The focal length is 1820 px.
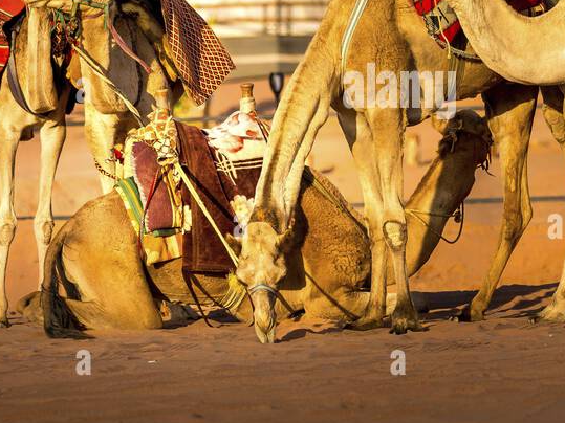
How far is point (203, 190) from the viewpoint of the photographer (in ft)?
32.9

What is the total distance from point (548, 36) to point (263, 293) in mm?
2137

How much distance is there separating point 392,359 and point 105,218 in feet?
7.42

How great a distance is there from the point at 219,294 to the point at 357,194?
8.57 meters

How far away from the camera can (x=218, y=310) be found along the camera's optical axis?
10914 millimetres

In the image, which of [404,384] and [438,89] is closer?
[404,384]

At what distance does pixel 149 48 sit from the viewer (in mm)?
10809

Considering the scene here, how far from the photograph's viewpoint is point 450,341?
9411 mm

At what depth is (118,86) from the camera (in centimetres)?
1070

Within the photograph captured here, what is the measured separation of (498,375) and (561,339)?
3.83 ft

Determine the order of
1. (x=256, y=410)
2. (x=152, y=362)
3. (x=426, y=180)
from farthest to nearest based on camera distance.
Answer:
(x=426, y=180) → (x=152, y=362) → (x=256, y=410)

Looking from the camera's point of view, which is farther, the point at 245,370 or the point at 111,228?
the point at 111,228

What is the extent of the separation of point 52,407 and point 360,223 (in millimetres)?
3077

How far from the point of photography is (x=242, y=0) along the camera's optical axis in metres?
35.5

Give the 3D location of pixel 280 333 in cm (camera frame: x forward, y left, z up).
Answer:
(987, 1, -66)

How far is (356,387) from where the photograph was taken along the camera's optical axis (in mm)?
8032

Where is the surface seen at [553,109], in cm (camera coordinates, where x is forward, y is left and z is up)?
(1081, -162, 61)

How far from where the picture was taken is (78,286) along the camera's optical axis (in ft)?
33.8

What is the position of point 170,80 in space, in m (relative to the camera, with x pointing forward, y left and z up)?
(10.83, 0.66, 0.78)

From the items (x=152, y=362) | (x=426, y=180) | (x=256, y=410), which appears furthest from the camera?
(x=426, y=180)

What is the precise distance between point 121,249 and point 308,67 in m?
1.48

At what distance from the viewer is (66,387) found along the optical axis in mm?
8352
